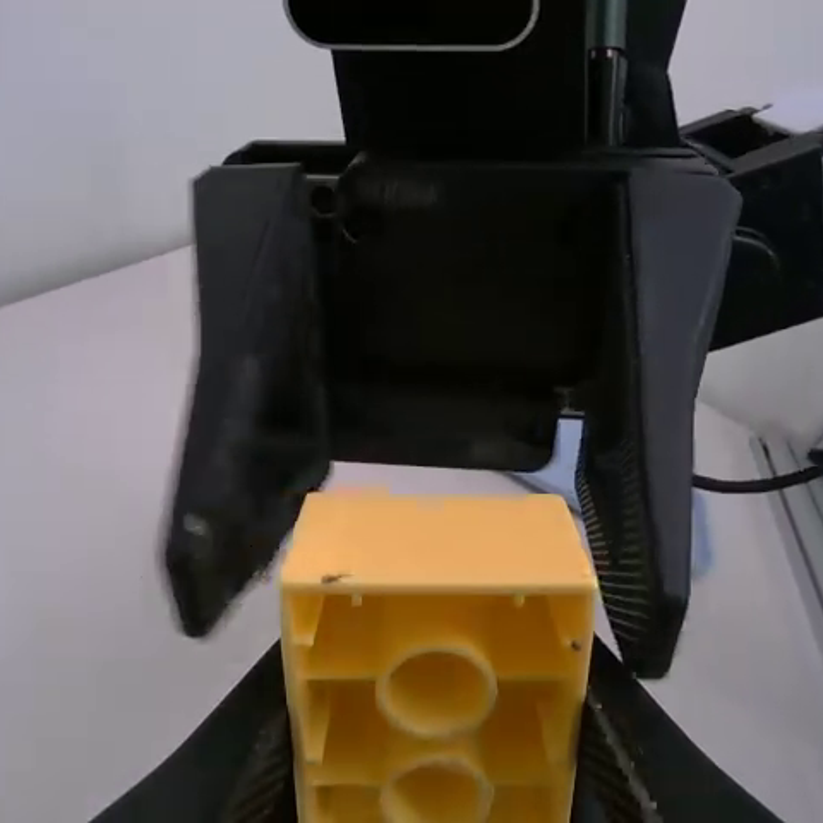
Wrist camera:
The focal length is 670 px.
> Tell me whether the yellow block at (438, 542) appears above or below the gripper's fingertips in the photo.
above
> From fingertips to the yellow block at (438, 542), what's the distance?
2.8 cm
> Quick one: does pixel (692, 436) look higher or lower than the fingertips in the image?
higher
